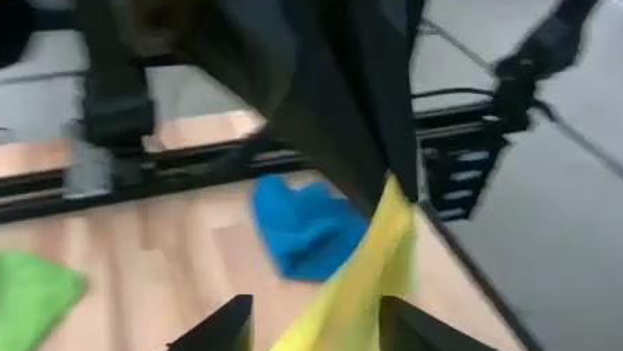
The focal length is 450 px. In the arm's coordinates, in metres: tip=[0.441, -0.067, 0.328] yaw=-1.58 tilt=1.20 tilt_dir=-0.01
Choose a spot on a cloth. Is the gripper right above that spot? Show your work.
Cloth: pixel (310, 224)
Spot straight below the gripper: below the image
Gap right in the image ≈ 0.031 m
Gap up in the image ≈ 0.350 m
Image right, in the arm's axes = (cos(yaw), sin(yaw)) = (cos(-1.58), sin(-1.58)) = (-0.009, -1.000)
Image up, in the arm's axes = (-sin(yaw), cos(yaw)) = (1.000, -0.009)
Move = gap right × image right + gap up × image up = 0.031 × (-0.009, -1.000) + 0.350 × (1.000, -0.009) = (0.350, -0.034) m
Goal = tip + move = (0.441, -0.067) + (0.350, -0.034) = (0.791, -0.101) m
Distance to move = √(0.350² + (-0.034)²) = 0.352 m
Lined up (within 0.02 m)? 0.352 ≥ 0.02, so no
